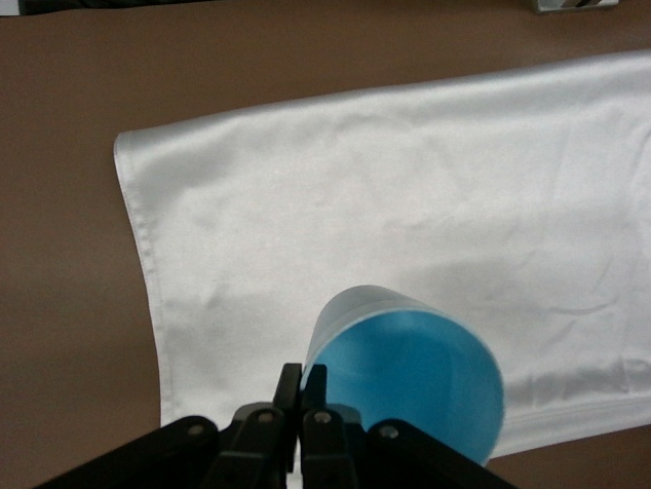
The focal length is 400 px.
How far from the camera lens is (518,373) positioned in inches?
14.67

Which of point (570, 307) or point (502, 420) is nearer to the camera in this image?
point (502, 420)

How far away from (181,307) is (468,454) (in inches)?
11.17

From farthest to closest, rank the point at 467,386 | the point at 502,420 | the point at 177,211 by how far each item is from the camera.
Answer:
the point at 177,211, the point at 467,386, the point at 502,420

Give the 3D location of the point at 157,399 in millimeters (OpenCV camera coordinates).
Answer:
(-155, 142, 364)

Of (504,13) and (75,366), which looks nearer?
(75,366)

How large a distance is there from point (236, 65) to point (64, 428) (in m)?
0.371

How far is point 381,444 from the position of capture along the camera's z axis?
4.15 inches

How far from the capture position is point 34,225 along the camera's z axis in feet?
1.192

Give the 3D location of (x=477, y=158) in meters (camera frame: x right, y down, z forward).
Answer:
(0.146, -0.082, 0.379)

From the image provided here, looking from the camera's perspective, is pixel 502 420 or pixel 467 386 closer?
pixel 502 420

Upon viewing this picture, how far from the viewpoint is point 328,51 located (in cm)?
38.0

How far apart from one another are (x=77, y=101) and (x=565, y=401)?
1.765 ft

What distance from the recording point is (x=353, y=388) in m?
0.219

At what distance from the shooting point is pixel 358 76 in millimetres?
380

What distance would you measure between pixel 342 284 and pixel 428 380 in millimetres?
179

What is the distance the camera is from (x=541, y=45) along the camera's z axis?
1.280ft

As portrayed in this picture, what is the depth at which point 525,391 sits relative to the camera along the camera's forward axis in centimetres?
37.2

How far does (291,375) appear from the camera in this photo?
0.153 m

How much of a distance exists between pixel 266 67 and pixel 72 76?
0.179 metres

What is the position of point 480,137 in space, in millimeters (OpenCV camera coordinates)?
(148, -102, 378)

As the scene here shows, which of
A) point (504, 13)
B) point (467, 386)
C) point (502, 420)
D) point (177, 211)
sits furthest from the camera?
point (504, 13)

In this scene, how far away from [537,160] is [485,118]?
6.5 centimetres
